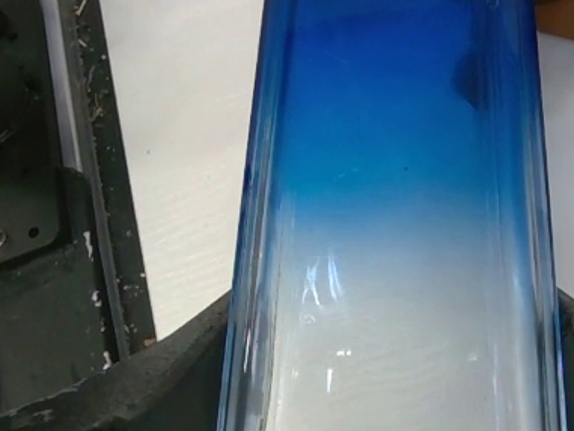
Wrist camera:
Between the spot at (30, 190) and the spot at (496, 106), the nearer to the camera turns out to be the spot at (496, 106).
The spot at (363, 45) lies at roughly 13.3 centimeters from the camera.
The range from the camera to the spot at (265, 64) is 13.6 centimeters.
